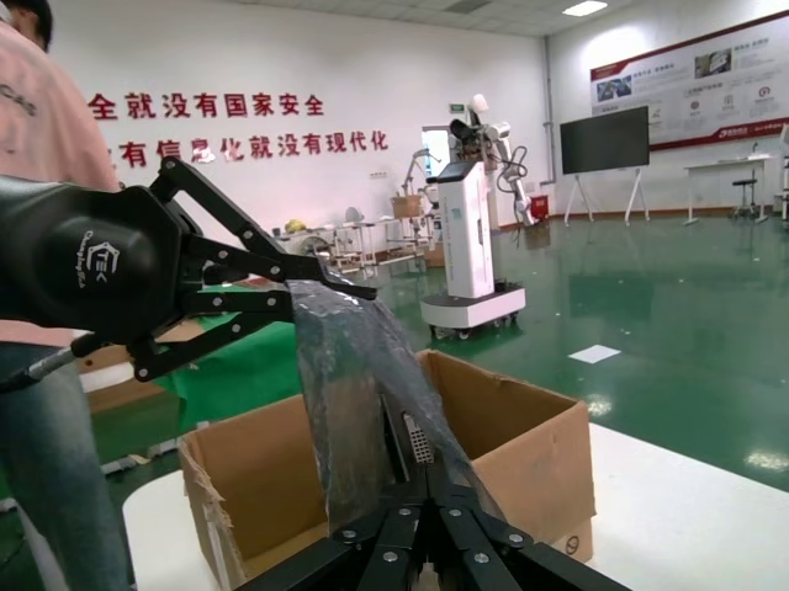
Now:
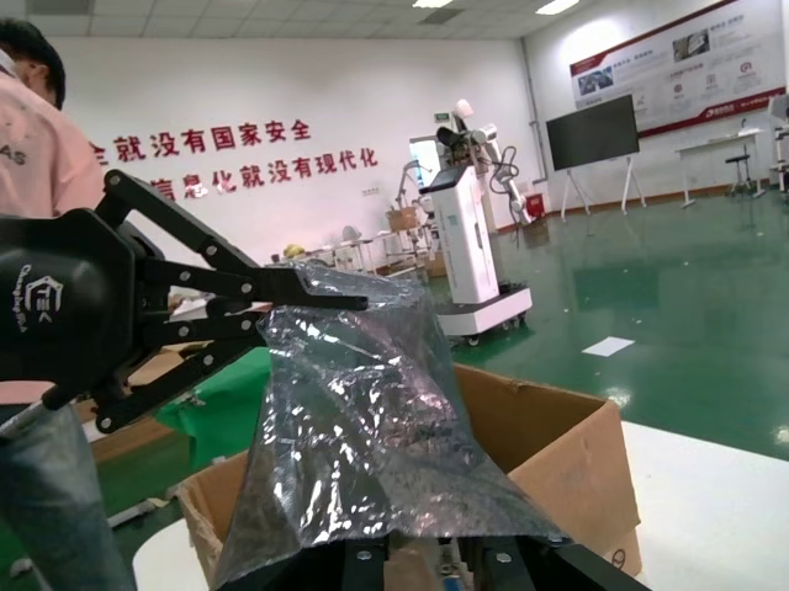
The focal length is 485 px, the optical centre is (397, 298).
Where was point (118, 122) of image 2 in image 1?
[132, 78]
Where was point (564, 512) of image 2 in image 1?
[527, 497]
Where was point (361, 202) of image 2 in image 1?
[367, 185]
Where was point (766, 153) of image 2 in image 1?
[773, 179]
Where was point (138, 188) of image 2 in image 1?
[189, 173]
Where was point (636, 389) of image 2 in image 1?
[617, 398]
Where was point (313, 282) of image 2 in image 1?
[331, 271]
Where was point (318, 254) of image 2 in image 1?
[319, 232]
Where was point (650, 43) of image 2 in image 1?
[672, 57]
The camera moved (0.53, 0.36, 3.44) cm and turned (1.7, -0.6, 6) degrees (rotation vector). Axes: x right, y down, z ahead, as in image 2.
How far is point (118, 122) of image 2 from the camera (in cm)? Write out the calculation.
Same point in image 1: (132, 78)
Lens distortion: small
With the camera's turn undone = (132, 78) rotated by (-1.7, 0.6, -6) degrees = (121, 124)
Shift in x = 121 - 118 = 3 px, too small to triangulate
Depth by eye ≈ 514.0 cm
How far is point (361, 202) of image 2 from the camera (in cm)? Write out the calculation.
Same point in image 1: (367, 185)
Lens distortion: small
With the camera's turn undone = (367, 185) rotated by (-1.7, 0.6, -6) degrees = (361, 204)
Shift in y = 204 - 202 = 2 px, too small to triangulate
Depth by eye ≈ 628.9 cm
